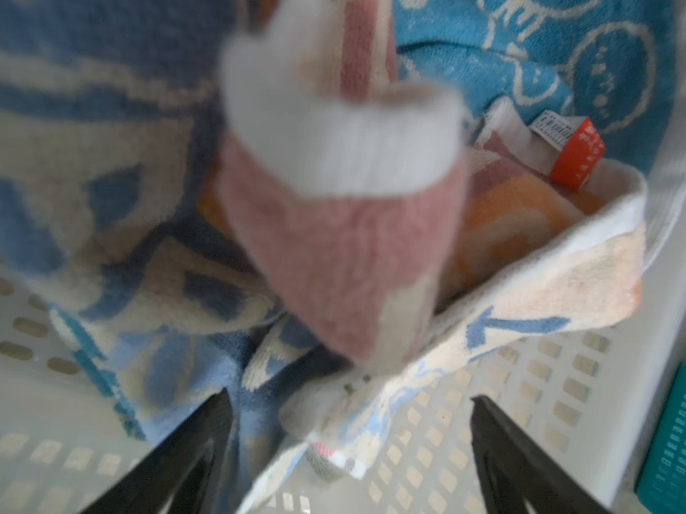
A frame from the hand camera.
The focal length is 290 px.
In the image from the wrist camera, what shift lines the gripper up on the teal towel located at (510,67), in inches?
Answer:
2.9 right / 3.8 up
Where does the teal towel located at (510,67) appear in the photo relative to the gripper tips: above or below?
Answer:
above
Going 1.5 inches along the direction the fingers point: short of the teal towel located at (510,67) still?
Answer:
yep
